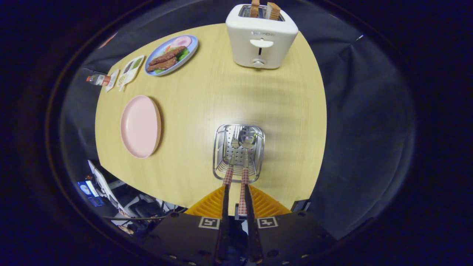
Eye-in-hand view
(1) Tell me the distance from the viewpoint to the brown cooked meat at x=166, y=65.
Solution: It's about 23.1 cm away.
